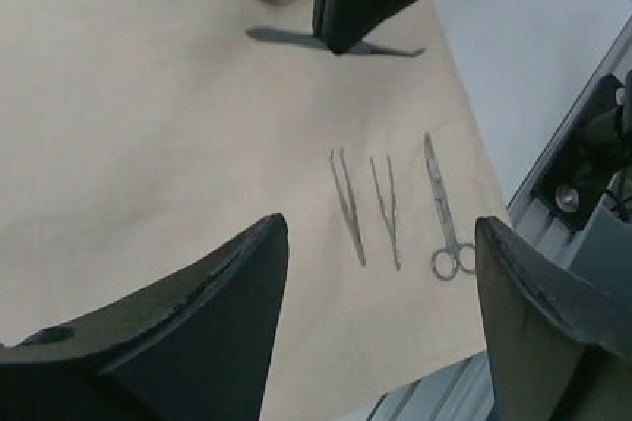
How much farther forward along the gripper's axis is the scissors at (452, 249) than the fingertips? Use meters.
approximately 0.19 m
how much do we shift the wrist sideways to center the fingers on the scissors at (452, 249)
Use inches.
right: 2 in
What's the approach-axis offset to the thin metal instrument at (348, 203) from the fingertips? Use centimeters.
approximately 20 cm
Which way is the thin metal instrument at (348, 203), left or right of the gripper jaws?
left
